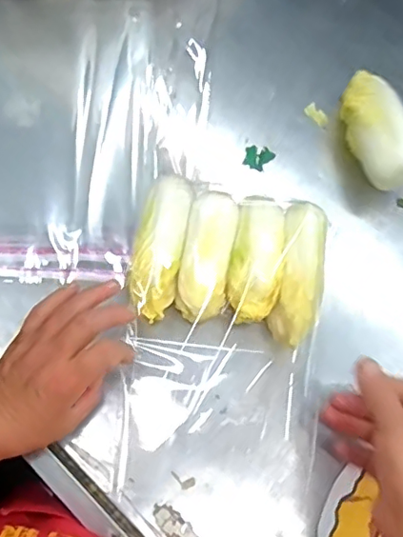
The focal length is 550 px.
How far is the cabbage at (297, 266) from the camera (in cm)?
48.6
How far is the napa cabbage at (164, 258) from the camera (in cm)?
49.1
